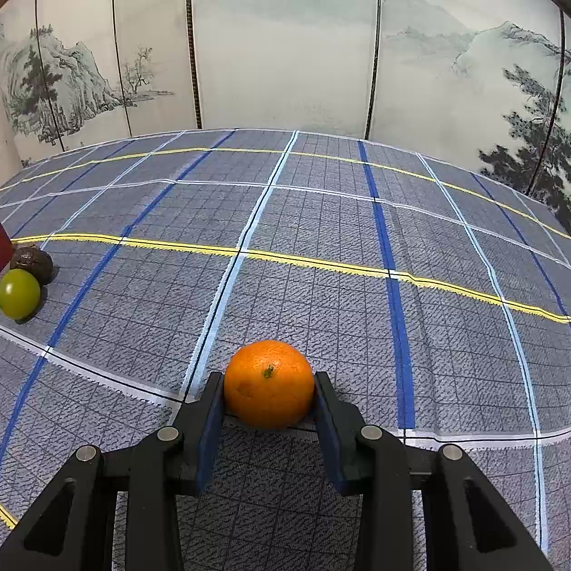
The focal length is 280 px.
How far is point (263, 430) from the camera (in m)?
0.114
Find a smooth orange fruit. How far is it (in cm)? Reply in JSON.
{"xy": [269, 378], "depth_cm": 10.3}
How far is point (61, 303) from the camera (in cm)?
16.3
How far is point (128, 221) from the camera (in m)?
0.225
